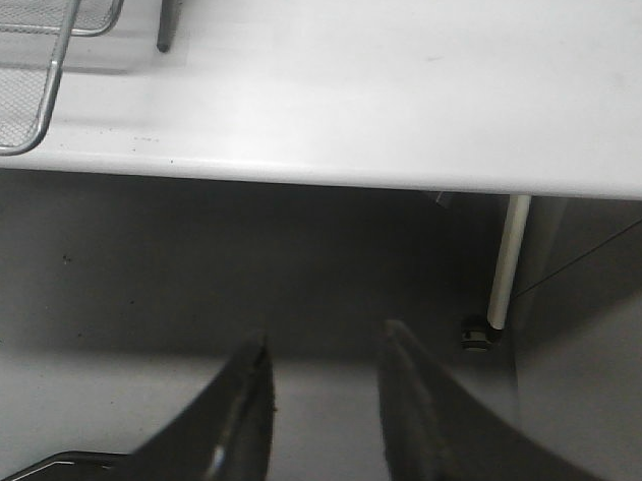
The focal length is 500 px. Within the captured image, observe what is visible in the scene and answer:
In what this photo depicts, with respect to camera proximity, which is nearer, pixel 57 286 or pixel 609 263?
pixel 609 263

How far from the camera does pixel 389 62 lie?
452 mm

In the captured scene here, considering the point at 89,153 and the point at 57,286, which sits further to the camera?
the point at 57,286

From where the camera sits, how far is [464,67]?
453 mm

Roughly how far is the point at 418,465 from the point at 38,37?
1.653ft

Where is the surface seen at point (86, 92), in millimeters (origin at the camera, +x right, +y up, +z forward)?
(-198, 126, 424)

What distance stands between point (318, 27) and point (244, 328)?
79.4 cm

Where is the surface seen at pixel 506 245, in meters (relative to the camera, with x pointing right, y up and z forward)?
(0.351, -0.009, 0.944)

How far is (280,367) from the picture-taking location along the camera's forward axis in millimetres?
1102

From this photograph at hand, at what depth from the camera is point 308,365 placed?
110.6 centimetres

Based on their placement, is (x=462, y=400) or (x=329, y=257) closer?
(x=462, y=400)

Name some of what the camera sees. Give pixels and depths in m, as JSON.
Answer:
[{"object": "table leg", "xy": [503, 264], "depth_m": 0.983}]

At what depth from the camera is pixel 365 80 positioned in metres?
0.443

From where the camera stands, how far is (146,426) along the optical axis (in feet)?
3.422

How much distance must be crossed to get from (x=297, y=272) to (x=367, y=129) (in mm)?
781

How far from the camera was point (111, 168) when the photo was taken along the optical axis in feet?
1.338

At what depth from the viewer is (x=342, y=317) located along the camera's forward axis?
3.761 ft

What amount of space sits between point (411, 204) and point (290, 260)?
33.5 cm
